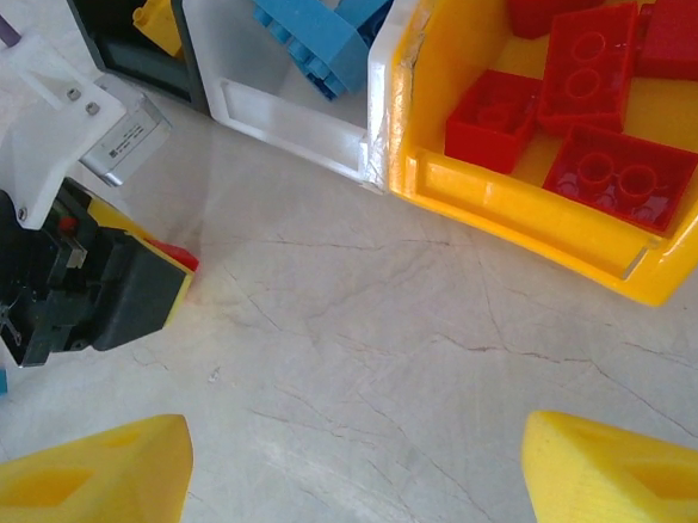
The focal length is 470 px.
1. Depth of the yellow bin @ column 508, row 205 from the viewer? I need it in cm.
about 18.5 cm
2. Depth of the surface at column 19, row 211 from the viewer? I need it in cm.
about 20.3 cm
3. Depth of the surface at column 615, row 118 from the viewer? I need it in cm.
about 18.8 cm
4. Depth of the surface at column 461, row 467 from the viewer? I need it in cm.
about 21.8 cm
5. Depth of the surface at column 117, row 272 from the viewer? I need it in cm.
about 22.6 cm
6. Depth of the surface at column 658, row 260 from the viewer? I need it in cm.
about 16.1 cm
